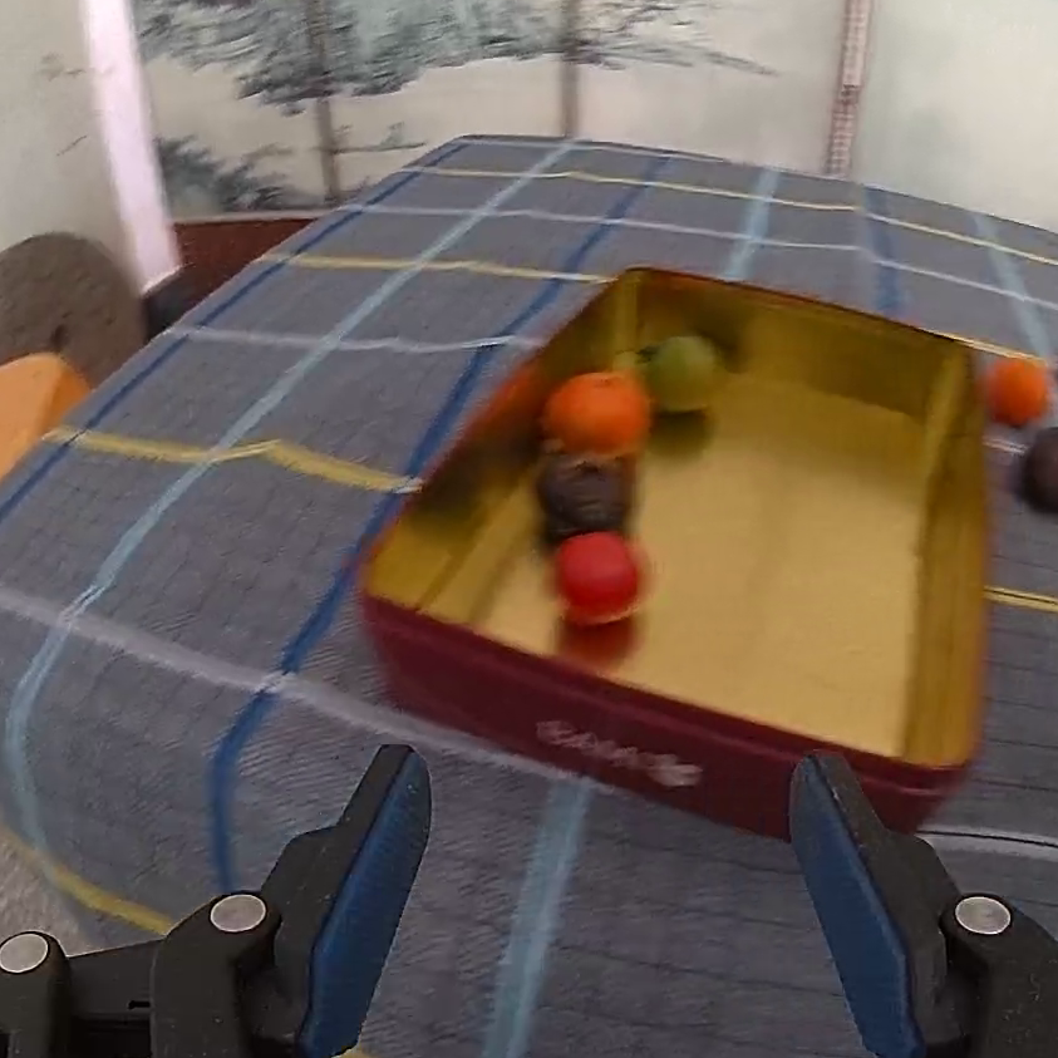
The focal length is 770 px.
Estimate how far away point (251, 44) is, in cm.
114.0
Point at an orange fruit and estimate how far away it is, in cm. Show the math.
Position in the image: (599, 414)
Opposite edges: (542, 413), (650, 413)
Apparent size = 650 - 542 = 108 px
Actual size ≈ 4.4 cm
Depth = focal length · actual size / apparent size = 770 · 4.4 / 108 = 31.4 cm
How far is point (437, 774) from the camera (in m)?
0.221
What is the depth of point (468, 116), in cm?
119.4
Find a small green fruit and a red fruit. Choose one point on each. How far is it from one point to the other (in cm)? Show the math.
Small green fruit: at (682, 369), depth ≈ 33.1 cm
Red fruit: at (599, 574), depth ≈ 24.5 cm
Difference in the image plane ≈ 9.5 cm
Depth difference = 33.1 - 24.5 = 8.6 cm
Distance = √(difference in the image plane² + depth difference²) = √(9.5² + 8.6²) = 12.8 cm
